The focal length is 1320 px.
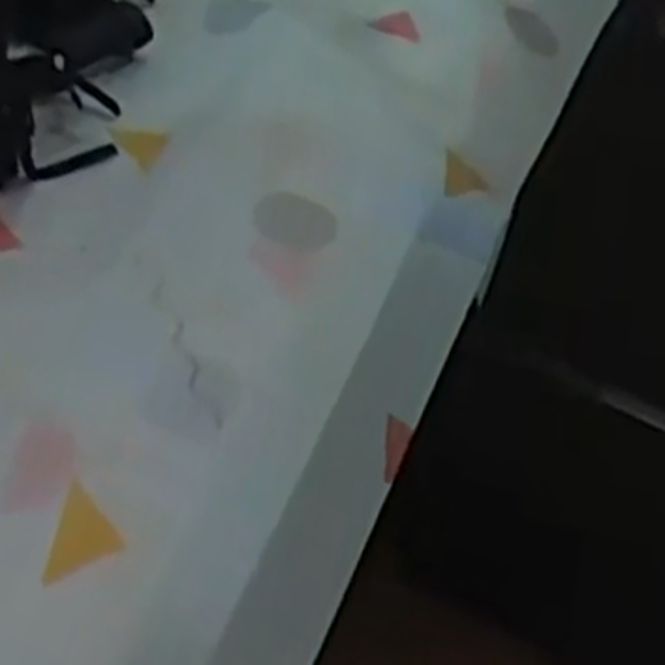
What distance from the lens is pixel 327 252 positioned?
48.9 centimetres

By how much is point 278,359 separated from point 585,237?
66.7 cm

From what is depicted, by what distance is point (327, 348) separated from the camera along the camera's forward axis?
0.458 m

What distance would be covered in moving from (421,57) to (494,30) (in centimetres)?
5.0

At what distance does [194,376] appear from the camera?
1.448ft

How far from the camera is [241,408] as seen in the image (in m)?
0.436

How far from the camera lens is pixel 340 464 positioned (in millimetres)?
431

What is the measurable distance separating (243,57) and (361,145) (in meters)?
0.086

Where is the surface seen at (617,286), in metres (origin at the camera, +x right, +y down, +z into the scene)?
(0.237, -0.039, 1.099)

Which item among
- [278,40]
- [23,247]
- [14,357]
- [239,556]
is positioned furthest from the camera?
[278,40]

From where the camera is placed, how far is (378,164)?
0.514 meters

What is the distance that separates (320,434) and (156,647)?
93 millimetres

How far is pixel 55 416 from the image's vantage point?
0.433m

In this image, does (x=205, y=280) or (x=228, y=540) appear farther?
(x=205, y=280)

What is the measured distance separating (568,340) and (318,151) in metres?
0.649

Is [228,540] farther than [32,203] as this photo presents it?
No

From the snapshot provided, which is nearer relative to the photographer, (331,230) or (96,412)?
(96,412)

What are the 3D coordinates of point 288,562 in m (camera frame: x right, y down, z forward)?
(-0.013, 0.069, 0.400)

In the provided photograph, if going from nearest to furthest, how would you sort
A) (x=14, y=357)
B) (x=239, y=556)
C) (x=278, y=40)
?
1. (x=239, y=556)
2. (x=14, y=357)
3. (x=278, y=40)

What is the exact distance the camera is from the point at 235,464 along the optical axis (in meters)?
0.420

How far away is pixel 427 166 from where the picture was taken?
520mm

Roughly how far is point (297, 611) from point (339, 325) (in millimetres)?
112

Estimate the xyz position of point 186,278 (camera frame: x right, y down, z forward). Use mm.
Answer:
(-52, -19, 469)
